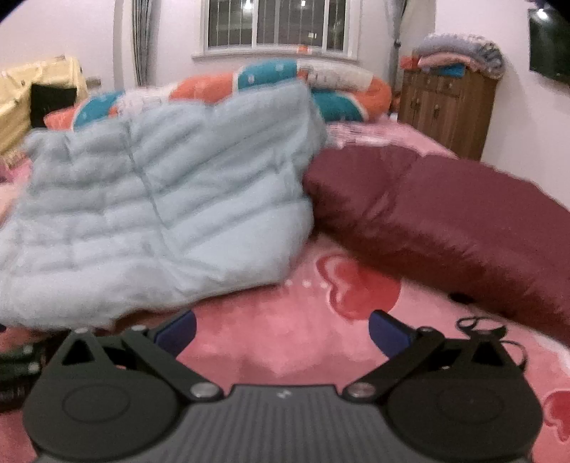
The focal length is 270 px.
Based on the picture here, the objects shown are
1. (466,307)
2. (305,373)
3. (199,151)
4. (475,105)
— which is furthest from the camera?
(475,105)

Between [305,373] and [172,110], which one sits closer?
[305,373]

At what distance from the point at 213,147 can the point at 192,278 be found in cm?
13.9

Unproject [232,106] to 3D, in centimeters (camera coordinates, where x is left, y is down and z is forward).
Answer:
(5.6, -15.0, 24.6)

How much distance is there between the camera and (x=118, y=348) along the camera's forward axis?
0.233 feet

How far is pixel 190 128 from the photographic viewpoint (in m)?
0.246

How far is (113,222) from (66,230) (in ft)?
0.197

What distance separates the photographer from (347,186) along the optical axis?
22.8 cm

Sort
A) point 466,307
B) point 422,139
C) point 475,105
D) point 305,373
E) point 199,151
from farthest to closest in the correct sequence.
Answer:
point 475,105 > point 422,139 > point 199,151 > point 466,307 > point 305,373

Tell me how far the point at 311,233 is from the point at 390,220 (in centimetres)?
9.4

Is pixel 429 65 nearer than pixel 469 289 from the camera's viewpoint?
No

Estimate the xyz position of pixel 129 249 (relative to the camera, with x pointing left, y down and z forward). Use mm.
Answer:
(138, 0, 207)

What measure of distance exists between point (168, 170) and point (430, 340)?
0.275 metres

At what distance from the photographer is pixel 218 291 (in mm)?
190

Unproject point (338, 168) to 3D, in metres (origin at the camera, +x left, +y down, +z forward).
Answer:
(-0.050, -0.076, 0.239)

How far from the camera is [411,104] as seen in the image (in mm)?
1640

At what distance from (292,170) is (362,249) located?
0.104m

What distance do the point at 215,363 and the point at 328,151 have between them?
21.9 cm

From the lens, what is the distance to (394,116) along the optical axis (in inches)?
75.87

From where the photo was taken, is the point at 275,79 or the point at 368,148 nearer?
the point at 368,148

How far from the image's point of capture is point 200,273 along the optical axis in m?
0.190

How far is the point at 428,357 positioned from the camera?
6.7 centimetres

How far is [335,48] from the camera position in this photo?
185.0 centimetres
